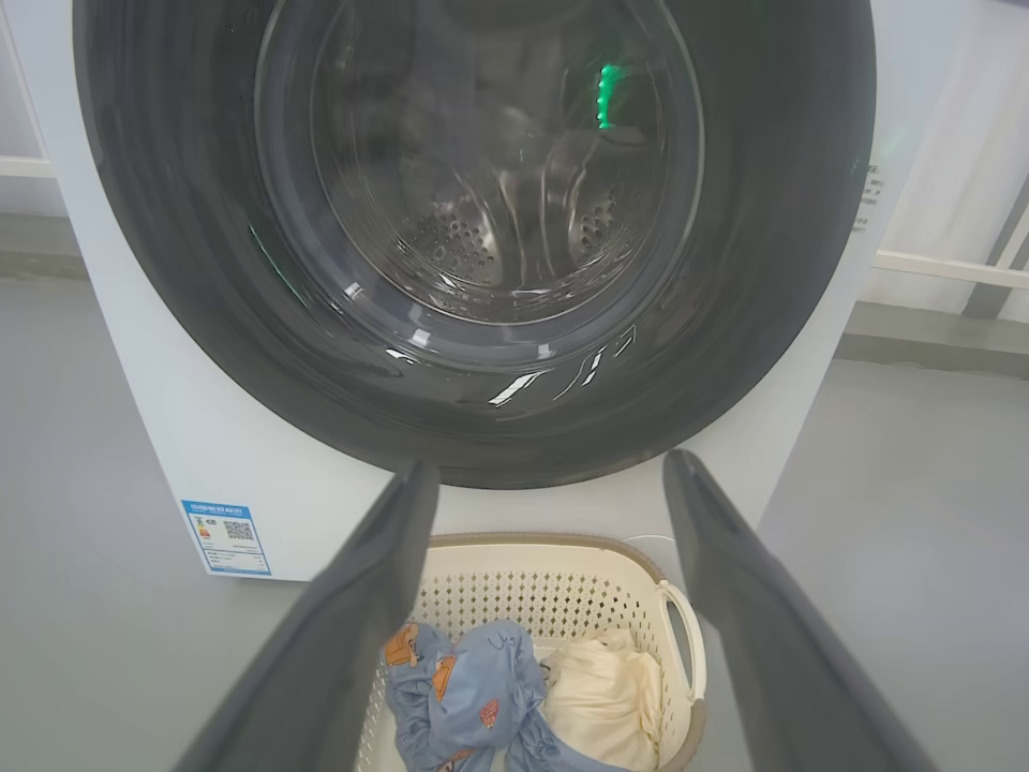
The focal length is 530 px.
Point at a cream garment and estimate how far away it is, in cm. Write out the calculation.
Position in the image: (600, 709)
Edge pixels: (546, 696), (660, 702)
Apparent span = sqrt((660 - 546)^2 + (702 - 696)^2) = 114 px
Actual span: about 9.9 cm
Depth = focal length * actual span / apparent span = 530 * 9.9 / 114 = 46.0 cm
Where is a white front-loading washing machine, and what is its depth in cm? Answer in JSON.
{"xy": [481, 226], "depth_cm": 42.0}
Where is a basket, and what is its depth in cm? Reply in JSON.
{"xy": [571, 585], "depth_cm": 54.6}
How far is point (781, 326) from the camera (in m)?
0.365
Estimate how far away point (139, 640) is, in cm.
52.3
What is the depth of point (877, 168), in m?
0.359
